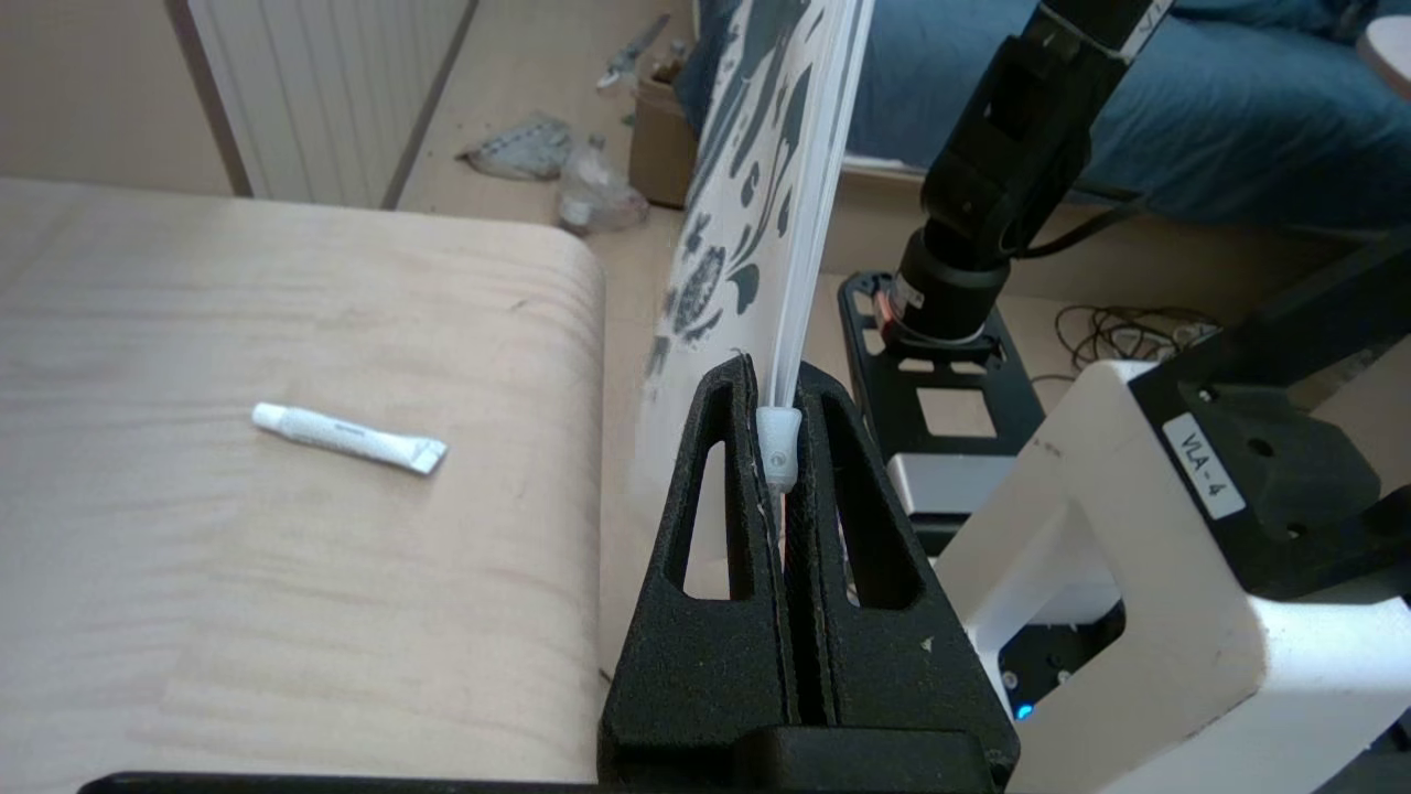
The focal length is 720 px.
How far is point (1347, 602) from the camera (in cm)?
21.8
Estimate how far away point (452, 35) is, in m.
2.020
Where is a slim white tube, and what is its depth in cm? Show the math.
Pixel: (348, 438)
Edges: (252, 413), (442, 461)
Size in pixels = sqrt((442 - 252)^2 + (461 - 413)^2) = 196 px
True size: about 7.7 cm
Depth = focal length * true size / size in pixels = 720 * 7.7 / 196 = 28.3 cm
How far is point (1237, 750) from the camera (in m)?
0.244
